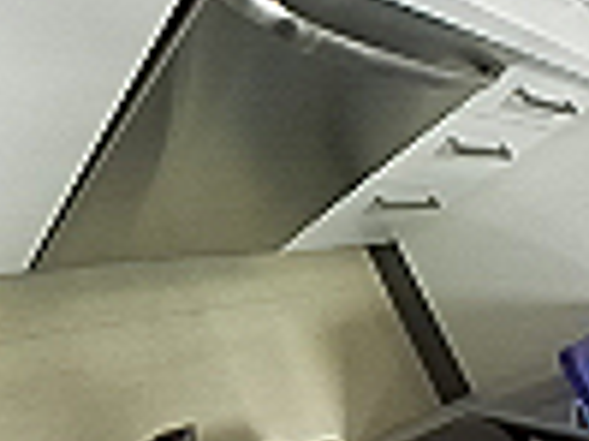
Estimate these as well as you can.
**Judging from the image, how far is the spot at [68, 360] from the bar handle @ [342, 44]? Answer in a sentence.**
The distance is about 790 mm.

**From the camera, how far is the bar handle @ [342, 44]? Tell me briefly.**
640 mm from the camera.

**please estimate depth for the spot at [455, 348]
Answer in a sentence.**
The camera is 1593 mm from the spot at [455, 348].

